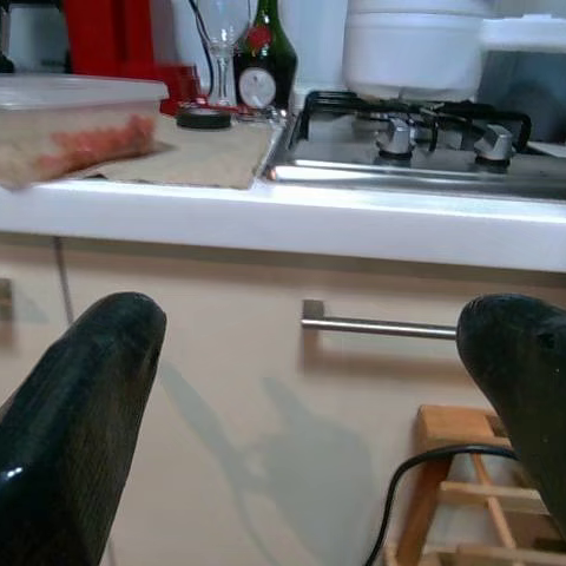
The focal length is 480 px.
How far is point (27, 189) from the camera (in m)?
0.34
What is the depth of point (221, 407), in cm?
41.8
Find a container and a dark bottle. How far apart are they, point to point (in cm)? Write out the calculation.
Container: pixel (10, 130), depth: about 33.2 cm
Dark bottle: pixel (264, 53), depth: about 71.2 cm
Offset across the image: about 28.7 cm
Depth offset = 71.2 - 33.2 = 38.0 cm
Straight-line distance = sqrt(offset across the image^2 + depth offset^2) = sqrt(28.7^2 + 38.0^2) = 47.6 cm
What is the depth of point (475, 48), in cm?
58.8
